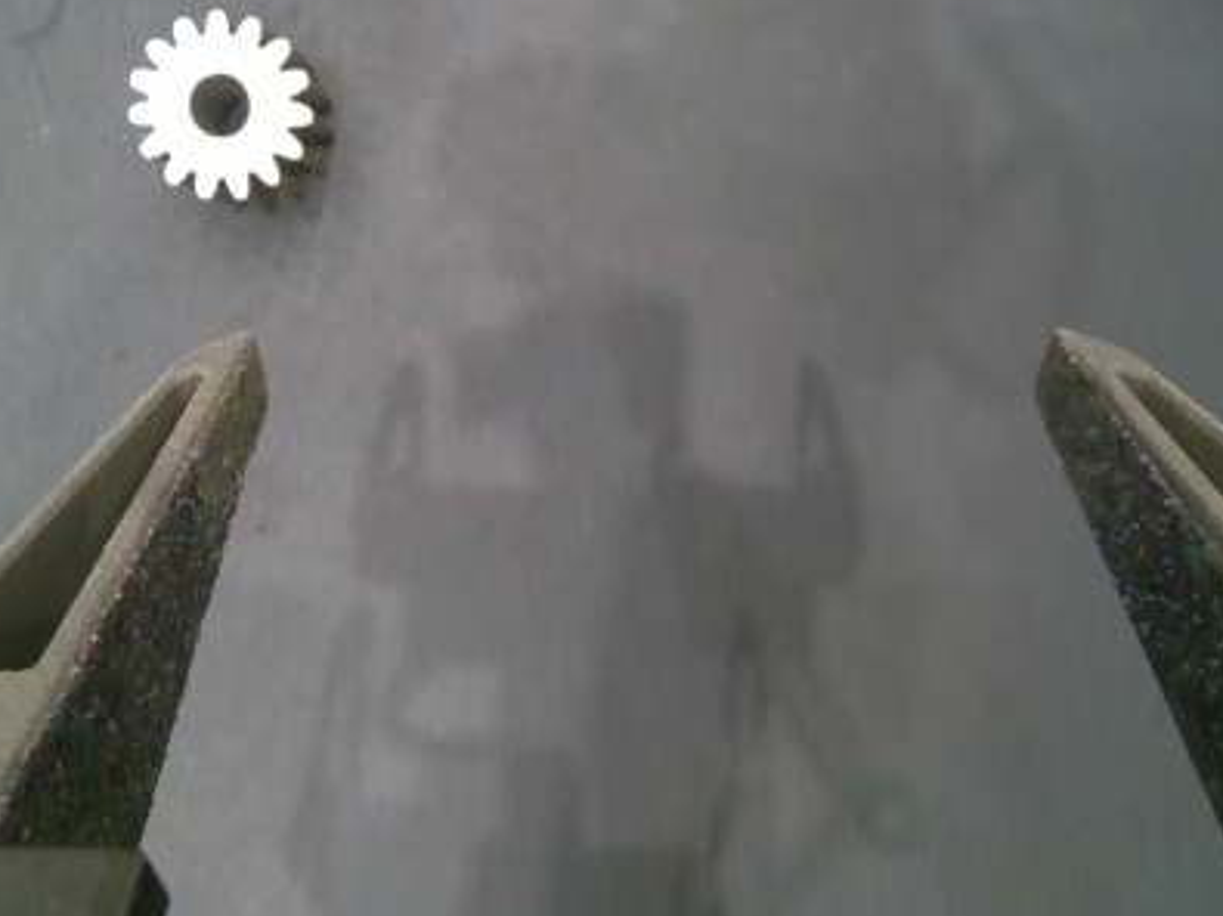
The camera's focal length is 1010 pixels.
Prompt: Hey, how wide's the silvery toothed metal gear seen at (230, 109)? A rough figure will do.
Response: It measures about 4 centimeters.

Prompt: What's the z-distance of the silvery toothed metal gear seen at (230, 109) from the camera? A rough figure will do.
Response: The depth is 25 centimeters.

